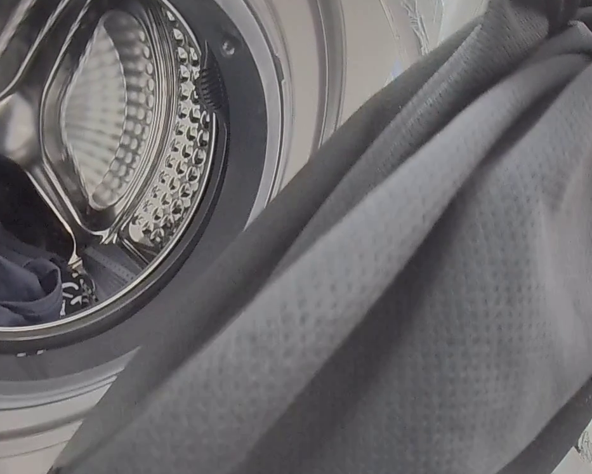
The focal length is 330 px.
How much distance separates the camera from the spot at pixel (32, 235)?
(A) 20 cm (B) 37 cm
B
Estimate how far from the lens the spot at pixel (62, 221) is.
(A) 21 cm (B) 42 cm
B
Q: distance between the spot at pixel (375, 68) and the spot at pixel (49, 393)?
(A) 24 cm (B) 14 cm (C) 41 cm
C
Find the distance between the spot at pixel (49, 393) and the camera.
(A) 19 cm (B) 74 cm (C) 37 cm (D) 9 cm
A
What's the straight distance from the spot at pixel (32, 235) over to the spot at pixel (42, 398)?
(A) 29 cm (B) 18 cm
A
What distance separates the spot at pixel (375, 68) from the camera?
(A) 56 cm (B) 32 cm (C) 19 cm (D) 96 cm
B
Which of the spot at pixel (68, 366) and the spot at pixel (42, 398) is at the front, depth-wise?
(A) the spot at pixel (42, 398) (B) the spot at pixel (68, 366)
A
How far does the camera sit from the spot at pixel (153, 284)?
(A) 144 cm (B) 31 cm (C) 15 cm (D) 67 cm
B
